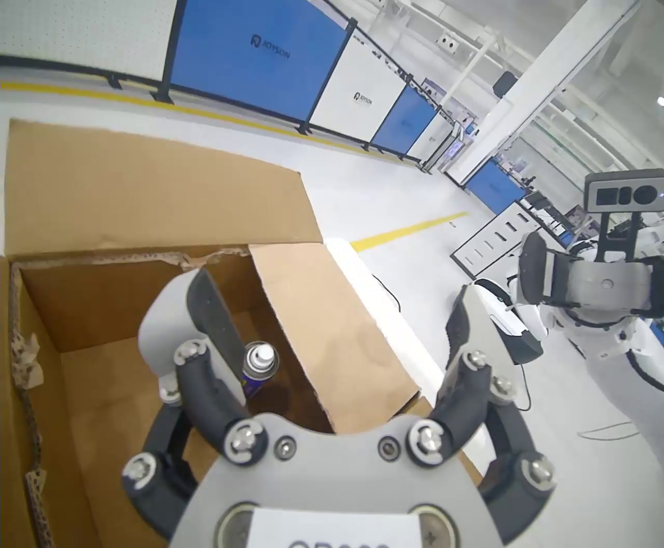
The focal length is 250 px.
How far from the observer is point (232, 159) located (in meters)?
0.310

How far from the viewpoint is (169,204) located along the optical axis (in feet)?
0.790

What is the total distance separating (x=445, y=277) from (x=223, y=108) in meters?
2.548

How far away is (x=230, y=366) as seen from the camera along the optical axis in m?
0.090

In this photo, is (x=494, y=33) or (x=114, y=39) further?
(x=494, y=33)

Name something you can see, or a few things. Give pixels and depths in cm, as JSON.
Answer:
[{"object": "upright spray can", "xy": [259, 362], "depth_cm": 26.8}]

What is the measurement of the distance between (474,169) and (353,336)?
17.874 ft

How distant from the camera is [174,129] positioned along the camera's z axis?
5.240 ft

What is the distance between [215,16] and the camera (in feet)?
5.029

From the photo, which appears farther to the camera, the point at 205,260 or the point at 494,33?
the point at 494,33

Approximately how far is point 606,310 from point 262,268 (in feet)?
1.074

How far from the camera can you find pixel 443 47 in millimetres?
4412

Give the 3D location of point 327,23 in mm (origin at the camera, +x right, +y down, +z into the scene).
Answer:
(-81, -2115, 1972)

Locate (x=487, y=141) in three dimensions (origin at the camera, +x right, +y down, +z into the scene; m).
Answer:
(2.697, -2.379, 4.314)

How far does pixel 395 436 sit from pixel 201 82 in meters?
2.541

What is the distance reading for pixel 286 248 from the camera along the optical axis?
31.8 cm

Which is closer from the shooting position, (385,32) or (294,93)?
(294,93)

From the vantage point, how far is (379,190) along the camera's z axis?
9.569 ft
